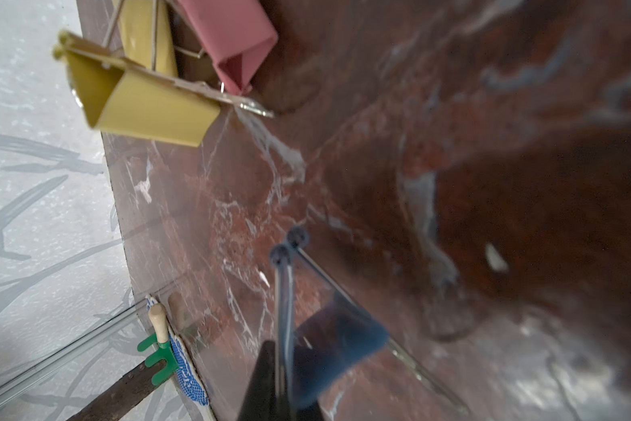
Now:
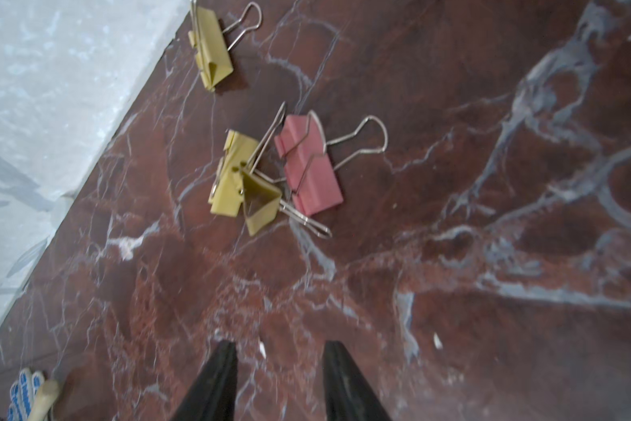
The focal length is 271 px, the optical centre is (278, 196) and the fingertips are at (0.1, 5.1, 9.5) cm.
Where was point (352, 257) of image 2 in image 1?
[322, 135]
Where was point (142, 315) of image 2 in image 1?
[177, 250]
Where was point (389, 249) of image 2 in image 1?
[374, 100]
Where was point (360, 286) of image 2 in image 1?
[344, 181]
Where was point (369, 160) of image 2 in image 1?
out of view
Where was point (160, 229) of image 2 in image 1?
[153, 165]
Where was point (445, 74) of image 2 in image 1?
out of view
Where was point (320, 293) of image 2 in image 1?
[297, 204]
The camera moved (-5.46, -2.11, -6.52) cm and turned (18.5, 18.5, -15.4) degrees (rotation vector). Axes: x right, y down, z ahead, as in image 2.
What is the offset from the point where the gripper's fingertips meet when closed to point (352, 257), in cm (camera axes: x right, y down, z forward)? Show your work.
In image 1: (322, 135)
Lens distortion: small
Without the rotation = (322, 135) rotated by (-18.5, -18.5, 15.4) degrees = (237, 225)
Parallax in x = 237 - 352 = -115 px
Pixels from centre = 237 - 278 = -41 px
Depth = (focal length * move right - pixels from centre * move ahead) / parallax = (271 * (-5.46) - (-41) * (-6.52)) / (-115) = (-1479.66 - 267.32) / (-115) = -1746.98 / (-115) = 15.2 cm
Right of the camera ≈ 4.2 cm
Down from the camera ≈ 3.2 cm
Offset = (right, down, depth) - fingertips = (4.2, 3.2, 15.2) - (0.1, 5.1, 9.5) = (4.1, -1.9, 5.7) cm
Is that point where the fingertips would close? no
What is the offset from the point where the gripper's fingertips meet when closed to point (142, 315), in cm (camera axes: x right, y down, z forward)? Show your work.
In image 1: (177, 250)
Lens distortion: small
Without the rotation = (177, 250) rotated by (-18.5, -18.5, 15.4) degrees = (6, 320)
Parallax in x = 6 - 142 = -136 px
Pixels from centre = 6 - 278 = -272 px
Depth = (focal length * move right - pixels from centre * move ahead) / parallax = (271 * (-5.46) - (-272) * (-6.52)) / (-136) = (-1479.66 - 1773.44) / (-136) = -3253.1 / (-136) = 23.9 cm
Right of the camera ≈ -12.0 cm
Down from the camera ≈ 9.8 cm
Offset = (right, down, depth) - fingertips = (-12.0, 9.8, 23.9) - (0.1, 5.1, 9.5) = (-12.1, 4.7, 14.4) cm
Is that point where the fingertips would close? no
